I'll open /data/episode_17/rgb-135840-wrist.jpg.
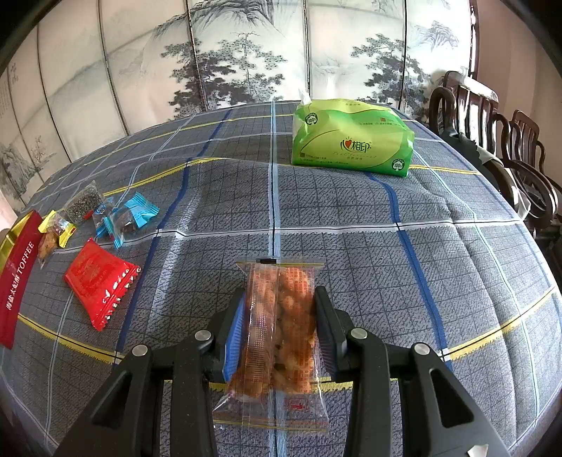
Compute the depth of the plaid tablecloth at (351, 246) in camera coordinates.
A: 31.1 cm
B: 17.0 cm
B
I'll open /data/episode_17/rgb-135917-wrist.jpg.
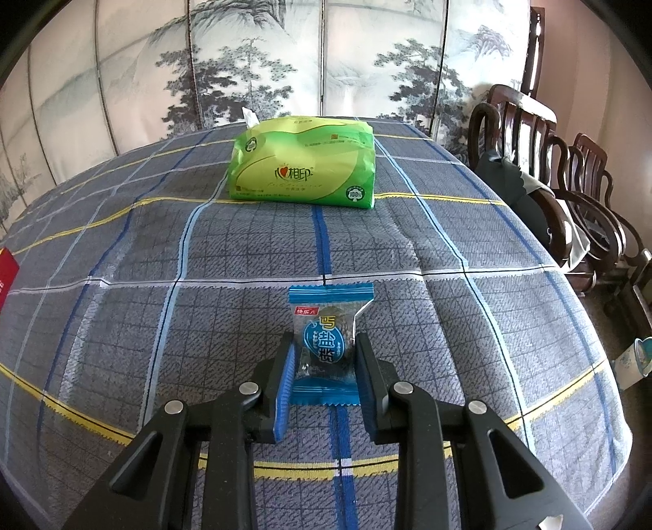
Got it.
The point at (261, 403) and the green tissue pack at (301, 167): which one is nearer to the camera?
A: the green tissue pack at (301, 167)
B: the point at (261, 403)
B
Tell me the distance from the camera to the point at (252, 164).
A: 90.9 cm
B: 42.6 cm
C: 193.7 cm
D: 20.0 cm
D
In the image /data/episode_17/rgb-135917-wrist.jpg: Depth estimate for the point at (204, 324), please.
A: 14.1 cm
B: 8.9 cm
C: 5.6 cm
A
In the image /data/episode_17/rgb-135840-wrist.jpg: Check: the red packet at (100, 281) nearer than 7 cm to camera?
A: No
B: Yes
A
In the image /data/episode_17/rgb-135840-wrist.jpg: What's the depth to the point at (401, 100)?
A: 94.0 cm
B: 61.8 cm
A
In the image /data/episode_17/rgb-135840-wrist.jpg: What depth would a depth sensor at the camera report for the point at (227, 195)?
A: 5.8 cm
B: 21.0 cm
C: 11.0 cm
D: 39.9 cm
B
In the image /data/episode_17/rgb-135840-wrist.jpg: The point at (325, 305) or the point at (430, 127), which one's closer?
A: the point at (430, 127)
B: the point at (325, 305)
B
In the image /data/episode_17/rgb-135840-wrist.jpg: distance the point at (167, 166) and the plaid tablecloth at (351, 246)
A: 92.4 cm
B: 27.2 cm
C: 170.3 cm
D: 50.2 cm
B
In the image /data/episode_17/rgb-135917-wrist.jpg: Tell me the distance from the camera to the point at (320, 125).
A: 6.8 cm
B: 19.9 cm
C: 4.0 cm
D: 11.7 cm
B
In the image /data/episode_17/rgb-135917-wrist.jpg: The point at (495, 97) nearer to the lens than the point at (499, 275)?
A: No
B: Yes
A
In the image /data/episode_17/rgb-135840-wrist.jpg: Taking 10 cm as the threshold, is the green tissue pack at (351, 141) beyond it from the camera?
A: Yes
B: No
A
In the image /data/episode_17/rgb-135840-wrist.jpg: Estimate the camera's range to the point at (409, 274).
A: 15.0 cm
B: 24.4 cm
A
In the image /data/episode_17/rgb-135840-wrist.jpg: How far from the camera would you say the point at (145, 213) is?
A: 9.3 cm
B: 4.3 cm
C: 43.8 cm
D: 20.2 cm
D
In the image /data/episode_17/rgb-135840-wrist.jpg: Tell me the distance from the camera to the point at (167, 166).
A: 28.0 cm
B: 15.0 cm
A
